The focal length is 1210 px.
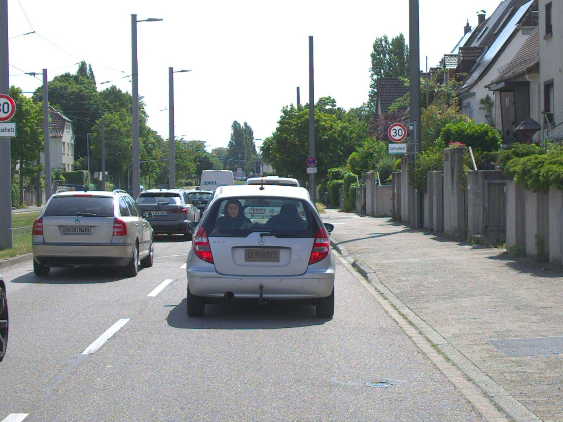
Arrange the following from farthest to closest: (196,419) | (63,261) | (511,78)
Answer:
(511,78) > (63,261) > (196,419)

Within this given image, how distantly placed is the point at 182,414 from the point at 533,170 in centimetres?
1486

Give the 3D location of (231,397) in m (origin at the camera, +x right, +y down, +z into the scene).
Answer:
(-0.37, 1.37, 8.94)

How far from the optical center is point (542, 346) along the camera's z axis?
11.6 m

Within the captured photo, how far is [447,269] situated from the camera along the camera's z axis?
21.0 meters

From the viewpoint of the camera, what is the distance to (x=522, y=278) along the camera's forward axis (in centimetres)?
1915

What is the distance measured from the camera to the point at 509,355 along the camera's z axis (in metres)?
11.0

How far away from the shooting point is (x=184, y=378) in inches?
381

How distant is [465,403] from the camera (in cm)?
878

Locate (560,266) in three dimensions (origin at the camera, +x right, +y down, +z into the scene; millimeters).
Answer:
(4779, 951, 20645)

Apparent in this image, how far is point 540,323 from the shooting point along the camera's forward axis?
13536 millimetres

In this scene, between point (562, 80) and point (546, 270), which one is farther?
point (562, 80)

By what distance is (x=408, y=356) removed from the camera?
36.4 ft

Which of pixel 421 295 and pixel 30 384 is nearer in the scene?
pixel 30 384

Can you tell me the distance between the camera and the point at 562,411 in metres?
8.23

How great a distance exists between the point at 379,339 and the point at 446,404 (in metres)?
3.73

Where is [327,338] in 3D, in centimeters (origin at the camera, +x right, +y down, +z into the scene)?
(47, 130, 1237)

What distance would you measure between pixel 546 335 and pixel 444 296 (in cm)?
461

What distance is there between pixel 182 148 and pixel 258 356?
64.5m

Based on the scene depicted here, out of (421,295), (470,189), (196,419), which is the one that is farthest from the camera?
(470,189)

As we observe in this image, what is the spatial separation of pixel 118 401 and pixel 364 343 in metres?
3.89

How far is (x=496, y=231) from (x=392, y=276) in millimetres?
8013

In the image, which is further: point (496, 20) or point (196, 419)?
point (496, 20)
